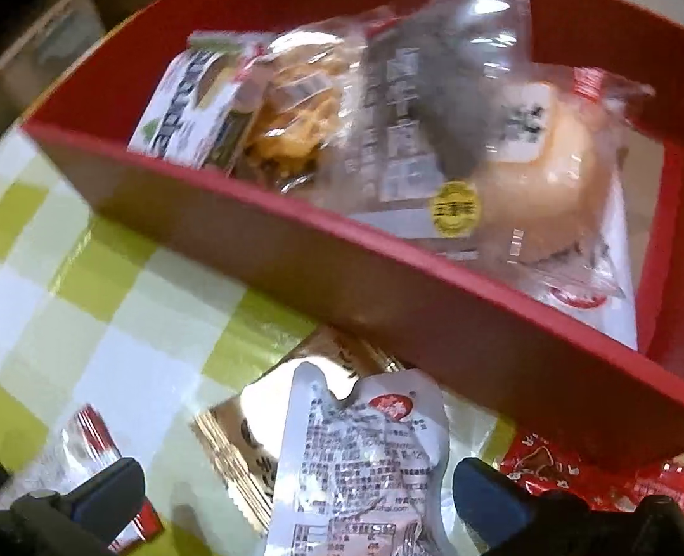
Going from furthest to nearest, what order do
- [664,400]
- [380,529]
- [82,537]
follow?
1. [380,529]
2. [664,400]
3. [82,537]

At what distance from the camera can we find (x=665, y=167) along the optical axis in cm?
19.3

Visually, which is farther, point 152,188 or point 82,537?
point 152,188

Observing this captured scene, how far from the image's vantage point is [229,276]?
7.73 inches

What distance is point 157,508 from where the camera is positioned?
0.151 metres

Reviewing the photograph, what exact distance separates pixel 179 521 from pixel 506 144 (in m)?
0.168

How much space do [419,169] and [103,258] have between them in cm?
15.9

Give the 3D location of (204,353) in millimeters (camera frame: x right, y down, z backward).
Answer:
(-54, 29, -180)

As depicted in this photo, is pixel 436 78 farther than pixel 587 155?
Yes

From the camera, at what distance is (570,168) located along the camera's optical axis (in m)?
0.126

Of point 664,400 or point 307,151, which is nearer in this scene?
point 664,400

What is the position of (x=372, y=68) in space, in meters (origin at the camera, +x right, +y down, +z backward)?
(0.013, -0.082, -0.173)

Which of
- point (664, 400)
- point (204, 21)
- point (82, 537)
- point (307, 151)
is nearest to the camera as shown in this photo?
point (82, 537)

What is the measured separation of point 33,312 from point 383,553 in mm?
205

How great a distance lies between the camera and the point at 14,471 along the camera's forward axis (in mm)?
165

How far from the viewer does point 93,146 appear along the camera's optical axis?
0.151m

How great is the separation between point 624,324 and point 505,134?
75 mm

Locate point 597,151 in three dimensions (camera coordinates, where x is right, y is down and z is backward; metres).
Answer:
(0.078, -0.041, -0.126)

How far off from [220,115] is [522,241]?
119mm

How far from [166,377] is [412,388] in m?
0.097

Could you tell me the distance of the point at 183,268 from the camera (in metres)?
0.203

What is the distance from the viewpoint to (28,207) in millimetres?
253

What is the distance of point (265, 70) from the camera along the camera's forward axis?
0.588ft
